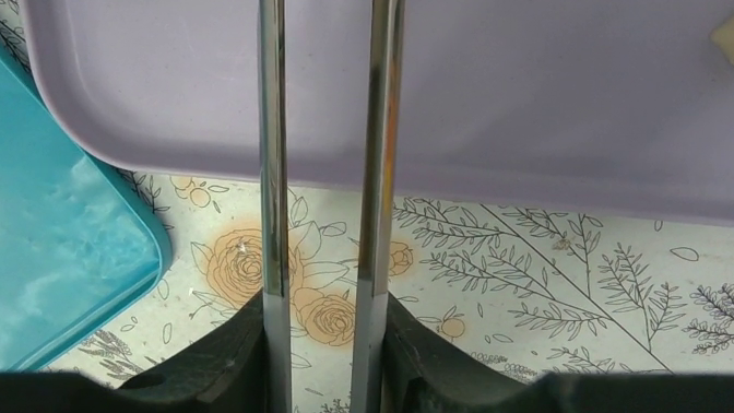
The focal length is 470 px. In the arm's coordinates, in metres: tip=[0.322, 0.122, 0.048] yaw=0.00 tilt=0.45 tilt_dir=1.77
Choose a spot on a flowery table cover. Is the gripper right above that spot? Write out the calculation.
Flowery table cover: pixel (553, 290)
Where the gripper would land: (336, 234)
Offset right in the image: about 0.087 m
Offset up in the image: about -0.022 m
Image right, in the arm's axes = (cos(yaw), sin(yaw)) = (cos(0.00), sin(0.00)) = (1.000, 0.000)
Image up, in the arm's axes = (-sin(yaw), cos(yaw)) = (0.000, 1.000)
Move = offset right * image right + offset up * image up = 0.087 * (1.000, 0.000) + (-0.022) * (0.000, 1.000) = (0.087, -0.022) m
Target = tip + move = (0.322, 0.122) + (0.087, -0.022) = (0.409, 0.100) m
Distance to move = sqrt(0.087^2 + (-0.022)^2) = 0.090 m
Lined up (within 0.02 m)? 0.090 >= 0.02, so no
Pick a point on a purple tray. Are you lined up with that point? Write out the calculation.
Purple tray: pixel (582, 108)
Where the gripper would land: (336, 234)
Offset right in the image: about 0.082 m
Offset up in the image: about 0.051 m
Image right, in the arm's axes = (cos(yaw), sin(yaw)) = (cos(0.00), sin(0.00)) = (1.000, 0.000)
Image up, in the arm's axes = (-sin(yaw), cos(yaw)) = (0.000, 1.000)
Move = offset right * image right + offset up * image up = 0.082 * (1.000, 0.000) + 0.051 * (0.000, 1.000) = (0.082, 0.051) m
Target = tip + move = (0.322, 0.122) + (0.082, 0.051) = (0.404, 0.173) m
Distance to move = sqrt(0.082^2 + 0.051^2) = 0.097 m
Lined up (within 0.02 m)? 0.097 >= 0.02, so no
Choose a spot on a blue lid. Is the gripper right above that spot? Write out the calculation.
Blue lid: pixel (9, 248)
Where the gripper would land: (336, 234)
Offset right in the image: about -0.143 m
Offset up in the image: about -0.011 m
Image right, in the arm's axes = (cos(yaw), sin(yaw)) = (cos(0.00), sin(0.00)) = (1.000, 0.000)
Image up, in the arm's axes = (-sin(yaw), cos(yaw)) = (0.000, 1.000)
Move = offset right * image right + offset up * image up = -0.143 * (1.000, 0.000) + (-0.011) * (0.000, 1.000) = (-0.143, -0.011) m
Target = tip + move = (0.322, 0.122) + (-0.143, -0.011) = (0.179, 0.111) m
Distance to move = sqrt((-0.143)^2 + (-0.011)^2) = 0.143 m
Lined up (within 0.02 m)? 0.143 >= 0.02, so no
